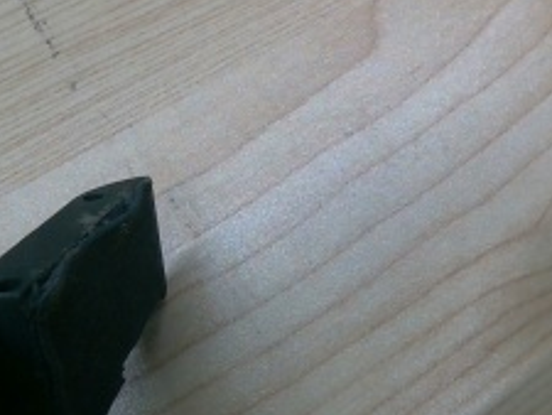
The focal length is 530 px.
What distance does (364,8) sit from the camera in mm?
127

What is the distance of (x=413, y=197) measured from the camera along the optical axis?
0.343 ft

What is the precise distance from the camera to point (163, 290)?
0.100 meters

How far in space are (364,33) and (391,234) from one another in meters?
0.051

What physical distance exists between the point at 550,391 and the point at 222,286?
0.202ft

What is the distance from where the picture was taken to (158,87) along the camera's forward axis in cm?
12.3

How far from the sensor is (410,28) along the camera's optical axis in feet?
0.404

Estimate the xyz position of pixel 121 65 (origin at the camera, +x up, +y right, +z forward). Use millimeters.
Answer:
(32, -34, 126)

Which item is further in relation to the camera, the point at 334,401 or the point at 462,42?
the point at 462,42

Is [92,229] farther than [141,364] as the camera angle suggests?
No

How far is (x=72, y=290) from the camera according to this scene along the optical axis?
0.069 m

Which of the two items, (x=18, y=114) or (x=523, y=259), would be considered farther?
(x=18, y=114)

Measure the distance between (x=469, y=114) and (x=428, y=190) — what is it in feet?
0.070

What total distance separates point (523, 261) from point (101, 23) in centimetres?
10.9

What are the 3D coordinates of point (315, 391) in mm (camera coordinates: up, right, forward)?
(-32, 7, 91)

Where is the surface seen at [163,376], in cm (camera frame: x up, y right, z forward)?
(-3.0, -1.9, 9.5)

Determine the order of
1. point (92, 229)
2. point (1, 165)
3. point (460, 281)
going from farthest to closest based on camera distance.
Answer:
1. point (1, 165)
2. point (460, 281)
3. point (92, 229)

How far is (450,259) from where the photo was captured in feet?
0.322

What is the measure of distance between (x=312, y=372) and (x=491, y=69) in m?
0.077

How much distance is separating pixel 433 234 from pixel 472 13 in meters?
0.059

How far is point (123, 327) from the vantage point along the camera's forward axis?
0.265 ft

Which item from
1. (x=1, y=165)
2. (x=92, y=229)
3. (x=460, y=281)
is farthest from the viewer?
(x=1, y=165)

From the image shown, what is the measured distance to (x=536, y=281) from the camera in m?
0.095
